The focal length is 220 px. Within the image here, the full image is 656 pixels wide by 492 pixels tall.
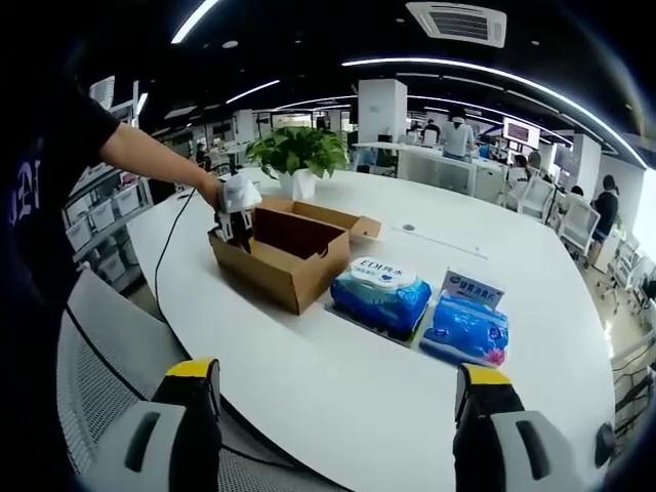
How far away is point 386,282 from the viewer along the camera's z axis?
30.7cm

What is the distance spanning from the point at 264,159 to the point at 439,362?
2.592ft

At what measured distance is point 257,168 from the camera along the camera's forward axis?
1596mm

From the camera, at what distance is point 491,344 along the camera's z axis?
0.744ft

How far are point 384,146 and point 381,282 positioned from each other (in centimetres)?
368.5

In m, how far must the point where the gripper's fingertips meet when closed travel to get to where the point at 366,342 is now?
0.192

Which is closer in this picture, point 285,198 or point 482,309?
point 482,309

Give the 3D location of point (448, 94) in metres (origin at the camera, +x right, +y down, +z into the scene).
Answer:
(3.176, -4.888, 4.181)

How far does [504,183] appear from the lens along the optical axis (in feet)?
6.952

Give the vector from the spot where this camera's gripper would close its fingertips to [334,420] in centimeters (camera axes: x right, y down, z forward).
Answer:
(-1.5, 13.2, 8.3)

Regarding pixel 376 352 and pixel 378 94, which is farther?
pixel 378 94

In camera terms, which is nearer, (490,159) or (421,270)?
(421,270)

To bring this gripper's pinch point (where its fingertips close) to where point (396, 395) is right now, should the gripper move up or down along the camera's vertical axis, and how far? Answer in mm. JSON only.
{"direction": "down", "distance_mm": 113}

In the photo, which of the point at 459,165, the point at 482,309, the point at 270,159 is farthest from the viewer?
the point at 459,165

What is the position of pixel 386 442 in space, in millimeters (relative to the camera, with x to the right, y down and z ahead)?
(56, 206, 183)

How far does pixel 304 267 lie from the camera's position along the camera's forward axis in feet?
1.056

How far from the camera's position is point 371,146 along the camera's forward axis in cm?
331.9

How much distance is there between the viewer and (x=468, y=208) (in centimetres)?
77.3

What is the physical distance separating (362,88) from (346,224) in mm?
5959

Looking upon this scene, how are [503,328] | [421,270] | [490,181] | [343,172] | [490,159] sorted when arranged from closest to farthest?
1. [503,328]
2. [421,270]
3. [343,172]
4. [490,181]
5. [490,159]

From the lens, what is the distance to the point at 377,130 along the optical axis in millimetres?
4791

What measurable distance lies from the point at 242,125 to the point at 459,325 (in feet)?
23.125

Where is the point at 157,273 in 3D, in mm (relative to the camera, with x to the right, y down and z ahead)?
(-514, 25, 457)

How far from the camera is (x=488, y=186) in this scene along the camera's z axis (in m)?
2.278

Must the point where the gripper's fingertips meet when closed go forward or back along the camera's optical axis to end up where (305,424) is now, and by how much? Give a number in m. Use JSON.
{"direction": "forward", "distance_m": 0.077}

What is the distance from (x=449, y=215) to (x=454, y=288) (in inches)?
18.01

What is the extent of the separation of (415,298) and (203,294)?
409 millimetres
